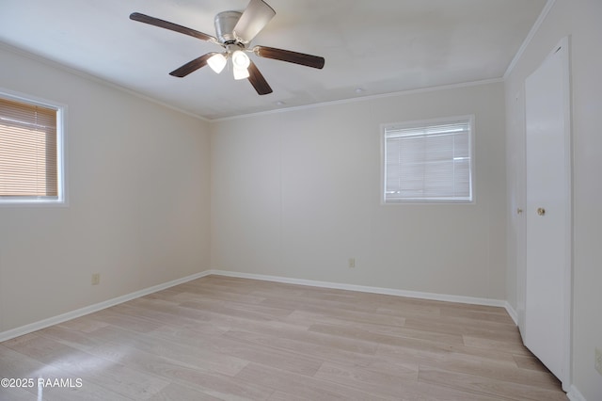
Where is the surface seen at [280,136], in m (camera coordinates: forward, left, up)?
(4.27, 0.31, 0.98)

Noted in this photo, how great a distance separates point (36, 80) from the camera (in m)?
2.66

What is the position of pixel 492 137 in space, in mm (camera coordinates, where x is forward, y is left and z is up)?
(3189, -2170, 709)

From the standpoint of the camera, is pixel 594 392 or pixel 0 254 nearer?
pixel 594 392

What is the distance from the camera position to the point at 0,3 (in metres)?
1.92

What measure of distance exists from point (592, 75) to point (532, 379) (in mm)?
1885

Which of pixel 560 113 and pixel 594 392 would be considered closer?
pixel 594 392

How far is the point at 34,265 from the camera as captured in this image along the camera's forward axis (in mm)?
2631

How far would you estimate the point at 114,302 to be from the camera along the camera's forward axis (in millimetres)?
3293

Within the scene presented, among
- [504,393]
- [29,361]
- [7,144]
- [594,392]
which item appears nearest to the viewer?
[594,392]

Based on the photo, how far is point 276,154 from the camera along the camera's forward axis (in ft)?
14.1

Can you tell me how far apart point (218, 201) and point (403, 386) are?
376cm

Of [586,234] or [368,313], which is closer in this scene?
[586,234]

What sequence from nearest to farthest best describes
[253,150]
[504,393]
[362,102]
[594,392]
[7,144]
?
[594,392] → [504,393] → [7,144] → [362,102] → [253,150]

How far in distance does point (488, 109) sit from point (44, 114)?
4.68 metres

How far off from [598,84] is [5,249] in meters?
4.33

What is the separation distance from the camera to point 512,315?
9.37ft

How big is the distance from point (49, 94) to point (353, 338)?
3.69 metres

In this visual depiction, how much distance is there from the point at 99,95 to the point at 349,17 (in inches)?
112

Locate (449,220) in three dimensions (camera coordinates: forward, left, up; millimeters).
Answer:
(3385, -1783, -243)

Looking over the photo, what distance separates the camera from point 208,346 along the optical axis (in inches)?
92.0

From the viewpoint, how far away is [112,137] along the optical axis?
130 inches

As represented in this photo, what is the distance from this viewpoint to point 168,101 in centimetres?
386
